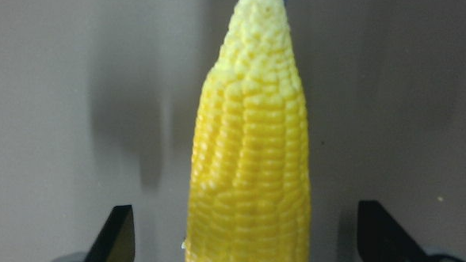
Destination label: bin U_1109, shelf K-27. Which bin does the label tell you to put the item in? The label says to put it in bin U_1109.
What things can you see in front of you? Yellow corn cob, grey surface, dark gripper tips
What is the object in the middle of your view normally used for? It looks like an ear of corn, which is normally used as food, or as a pretend food if it is a toy.
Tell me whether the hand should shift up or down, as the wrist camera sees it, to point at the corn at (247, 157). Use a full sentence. In this camera frame, the fingers aim at the corn at (247, 157) once they move up.
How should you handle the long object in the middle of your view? Grip gently across its sides
